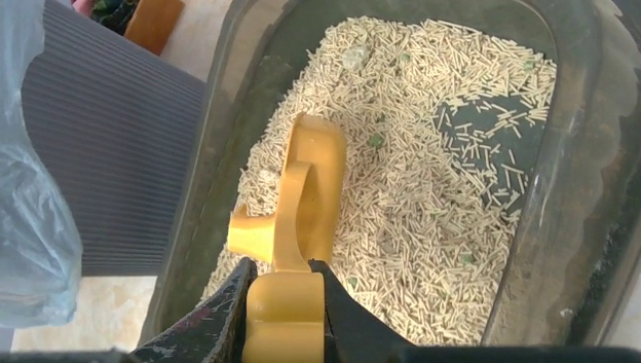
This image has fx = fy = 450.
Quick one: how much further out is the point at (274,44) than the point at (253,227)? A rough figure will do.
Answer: Roughly 129 millimetres
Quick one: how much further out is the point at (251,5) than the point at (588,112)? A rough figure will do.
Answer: Roughly 120 millimetres
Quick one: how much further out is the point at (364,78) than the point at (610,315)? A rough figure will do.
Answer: Roughly 149 millimetres
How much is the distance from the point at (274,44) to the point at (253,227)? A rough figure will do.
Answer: Roughly 173 millimetres
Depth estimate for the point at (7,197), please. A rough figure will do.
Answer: Roughly 266 millimetres
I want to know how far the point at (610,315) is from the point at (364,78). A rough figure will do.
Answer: Roughly 207 millimetres
